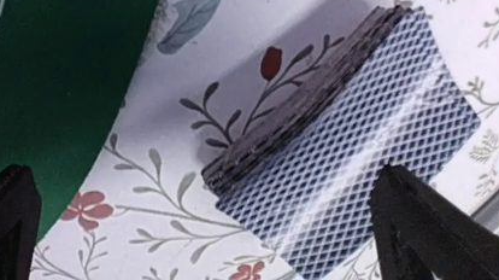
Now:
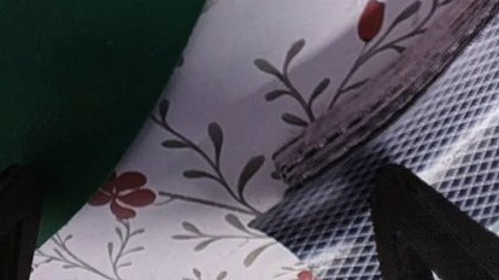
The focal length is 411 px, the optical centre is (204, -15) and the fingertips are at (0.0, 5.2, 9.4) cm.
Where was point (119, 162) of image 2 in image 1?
[82, 184]
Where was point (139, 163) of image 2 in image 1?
[98, 184]
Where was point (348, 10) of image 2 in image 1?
[252, 57]
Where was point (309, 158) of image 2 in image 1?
[228, 173]
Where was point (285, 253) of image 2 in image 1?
[225, 249]
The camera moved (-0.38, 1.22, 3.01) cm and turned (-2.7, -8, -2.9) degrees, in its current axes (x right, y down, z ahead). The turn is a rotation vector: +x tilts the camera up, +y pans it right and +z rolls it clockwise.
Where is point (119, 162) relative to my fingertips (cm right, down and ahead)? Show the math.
In image 1: (82, 184)
Lens distortion: too large to triangulate
Estimated depth ≈ 10.0 cm
Right of the camera ≈ -2.2 cm
Down from the camera ≈ 4.6 cm
Offset = (right, down, depth) - fingertips = (-2.2, 4.6, 10.0) - (0.0, 5.2, 9.4) = (-2.2, -0.6, 0.6) cm
Would the fingertips close on that exact spot? maybe
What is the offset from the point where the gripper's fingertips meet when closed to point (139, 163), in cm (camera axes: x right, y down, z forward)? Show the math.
In image 1: (98, 184)
Lens distortion: too large to triangulate
Estimated depth ≈ 10.0 cm
Right of the camera ≈ -1.7 cm
Down from the camera ≈ 4.7 cm
Offset = (right, down, depth) - fingertips = (-1.7, 4.7, 10.0) - (0.0, 5.2, 9.4) = (-1.7, -0.5, 0.6) cm
Would the fingertips close on that exact spot? maybe
